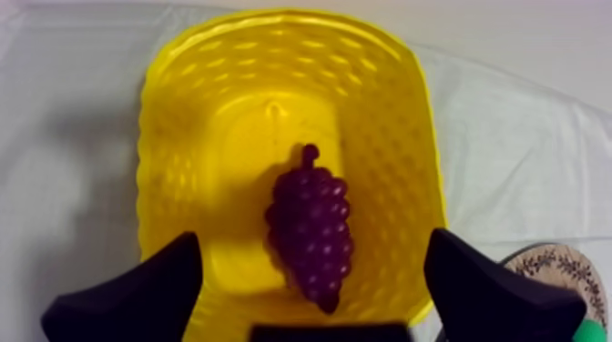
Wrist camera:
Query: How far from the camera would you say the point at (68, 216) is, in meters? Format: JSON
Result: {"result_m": 0.279}
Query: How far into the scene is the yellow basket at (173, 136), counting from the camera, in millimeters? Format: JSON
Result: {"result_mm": 250}
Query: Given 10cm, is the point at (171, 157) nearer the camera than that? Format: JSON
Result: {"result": false}
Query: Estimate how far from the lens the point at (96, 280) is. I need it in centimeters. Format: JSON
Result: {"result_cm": 27.3}
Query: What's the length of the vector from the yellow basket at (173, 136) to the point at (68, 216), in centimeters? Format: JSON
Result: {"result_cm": 14.7}
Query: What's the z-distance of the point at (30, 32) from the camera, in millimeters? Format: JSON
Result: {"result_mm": 299}
